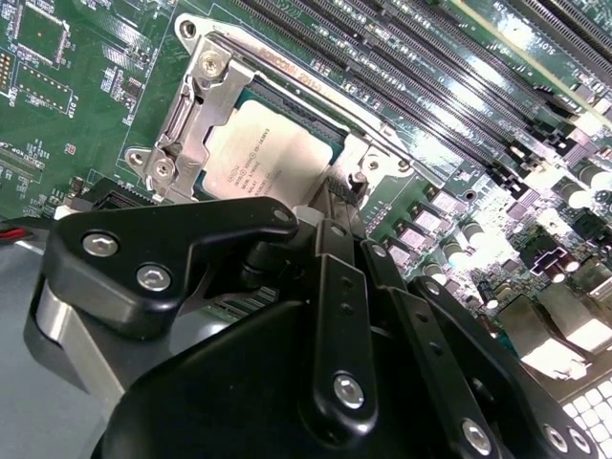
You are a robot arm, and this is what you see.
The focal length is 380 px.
Of the spot at (503, 222) and the spot at (341, 41), the more distant from the viewpoint is the spot at (503, 222).
From the camera, the spot at (539, 240) is more distant than the spot at (373, 426) by 101mm.
The camera depth at the spot at (249, 134) is 140mm.
From where the picture was taken, the cpu cover at (190, 116) is about 139mm away.
The distance between the lens and the spot at (487, 42) is 126mm.
The range from the camera to the spot at (522, 265) is 174mm.
Taking depth into account, the cpu cover at (190, 116) and the spot at (503, 222) are 136mm apart.
